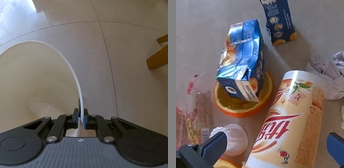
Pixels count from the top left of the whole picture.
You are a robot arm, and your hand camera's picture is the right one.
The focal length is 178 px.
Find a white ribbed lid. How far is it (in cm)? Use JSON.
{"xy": [236, 138], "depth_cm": 25.1}
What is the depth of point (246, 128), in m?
0.27
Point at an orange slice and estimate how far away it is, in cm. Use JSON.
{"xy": [243, 103], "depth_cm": 24.3}
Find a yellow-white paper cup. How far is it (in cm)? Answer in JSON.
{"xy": [290, 123], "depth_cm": 18.9}
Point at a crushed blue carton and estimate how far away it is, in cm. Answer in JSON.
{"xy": [240, 61], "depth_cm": 22.0}
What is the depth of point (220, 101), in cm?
23.4
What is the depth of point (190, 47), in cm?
31.3
